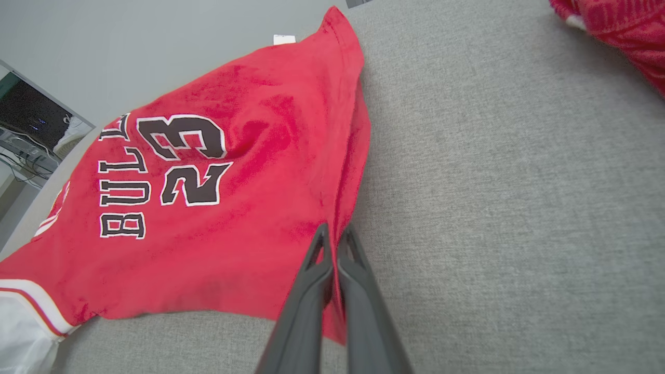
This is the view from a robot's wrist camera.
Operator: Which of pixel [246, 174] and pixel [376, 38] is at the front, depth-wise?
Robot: Pixel [246, 174]
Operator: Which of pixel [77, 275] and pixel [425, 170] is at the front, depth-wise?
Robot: Pixel [425, 170]
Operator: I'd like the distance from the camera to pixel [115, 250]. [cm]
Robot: ~21.5 centimeters
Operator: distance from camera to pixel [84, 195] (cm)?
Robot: ~24.6 centimeters
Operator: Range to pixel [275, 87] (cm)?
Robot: ~22.5 centimeters
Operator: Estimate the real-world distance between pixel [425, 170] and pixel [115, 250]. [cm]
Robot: ~25.6 centimeters
